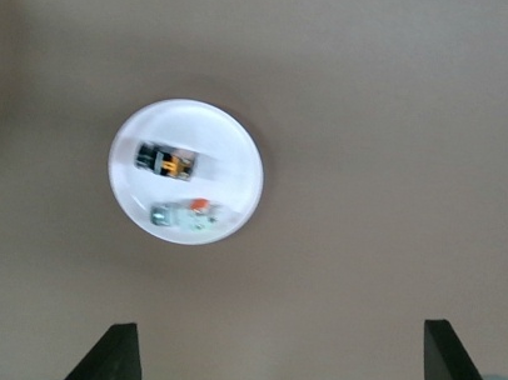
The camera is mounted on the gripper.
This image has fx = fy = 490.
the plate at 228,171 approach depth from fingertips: 438 millimetres
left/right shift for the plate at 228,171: left: 90 millimetres
